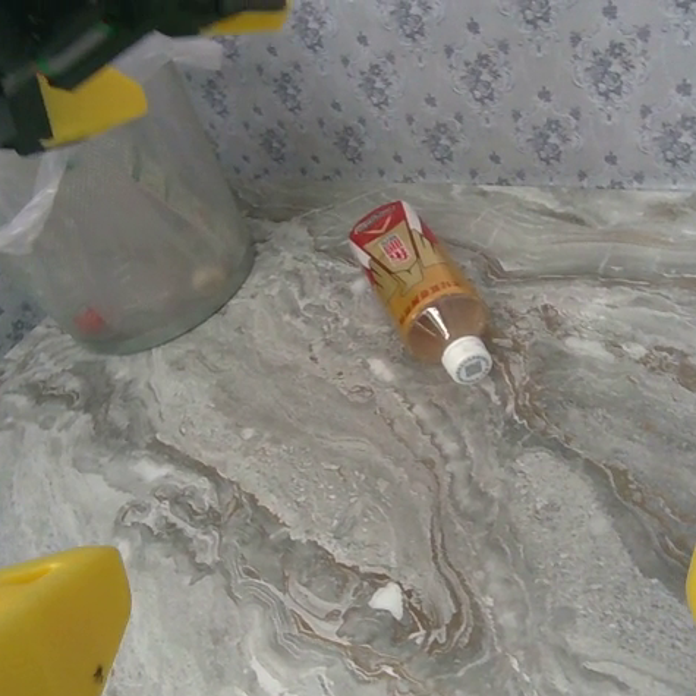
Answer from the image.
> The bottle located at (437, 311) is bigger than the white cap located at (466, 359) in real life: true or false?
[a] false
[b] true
[b] true
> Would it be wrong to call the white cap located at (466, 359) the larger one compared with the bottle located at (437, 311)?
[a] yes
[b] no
[a] yes
